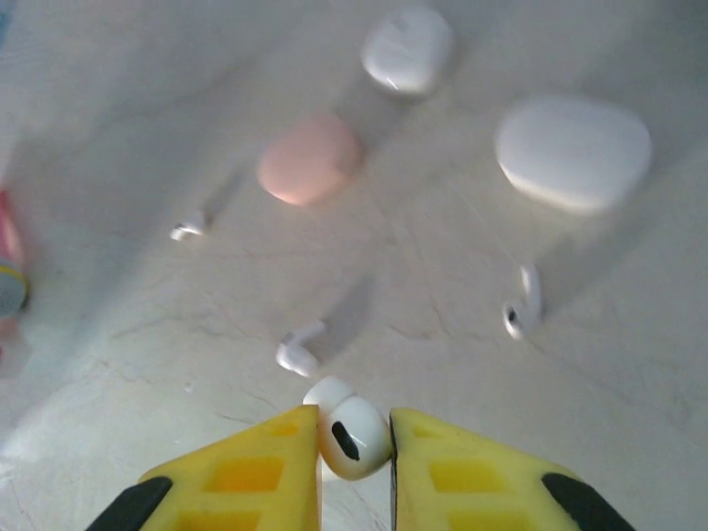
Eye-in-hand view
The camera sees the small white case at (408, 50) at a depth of 23cm.
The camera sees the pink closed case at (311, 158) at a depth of 24cm.
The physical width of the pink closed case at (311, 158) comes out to 6cm.
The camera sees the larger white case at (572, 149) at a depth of 17cm.
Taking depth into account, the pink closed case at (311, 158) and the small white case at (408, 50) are 8cm apart.
